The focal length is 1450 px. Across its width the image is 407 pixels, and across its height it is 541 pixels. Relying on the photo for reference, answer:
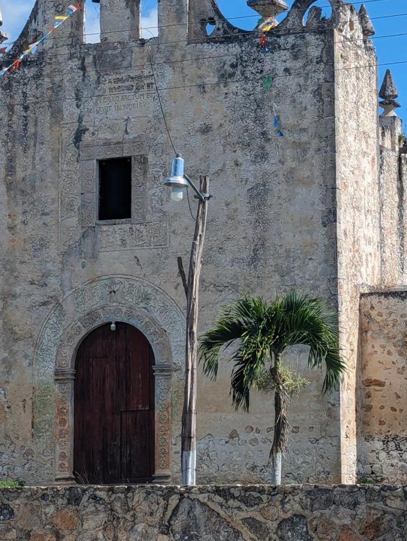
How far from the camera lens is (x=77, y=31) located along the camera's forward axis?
85.6 feet

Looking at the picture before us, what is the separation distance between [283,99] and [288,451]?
578 cm

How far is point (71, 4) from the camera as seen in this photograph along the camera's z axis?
26.2 meters

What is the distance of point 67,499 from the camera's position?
17.3 metres

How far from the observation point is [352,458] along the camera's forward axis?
23620mm

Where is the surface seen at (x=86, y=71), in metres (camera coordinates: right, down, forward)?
(-2.08, -3.55, 25.77)

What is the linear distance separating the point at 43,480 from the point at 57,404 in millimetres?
1304

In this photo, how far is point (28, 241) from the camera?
84.9ft

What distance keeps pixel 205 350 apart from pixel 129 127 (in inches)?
179

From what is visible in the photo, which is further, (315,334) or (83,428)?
(83,428)

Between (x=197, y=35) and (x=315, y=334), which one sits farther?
(x=197, y=35)

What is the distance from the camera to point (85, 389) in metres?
25.3

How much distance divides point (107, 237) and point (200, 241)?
153 inches

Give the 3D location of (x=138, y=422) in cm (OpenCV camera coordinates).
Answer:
(-109, 257, 2484)

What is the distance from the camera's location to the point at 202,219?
70.9 feet

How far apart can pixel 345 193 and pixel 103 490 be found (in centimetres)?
858

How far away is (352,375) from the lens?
24.0 m

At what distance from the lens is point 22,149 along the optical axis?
85.7ft

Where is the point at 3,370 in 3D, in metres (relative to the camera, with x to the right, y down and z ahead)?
(-3.52, 1.75, 25.85)

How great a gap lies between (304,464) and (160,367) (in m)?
3.04
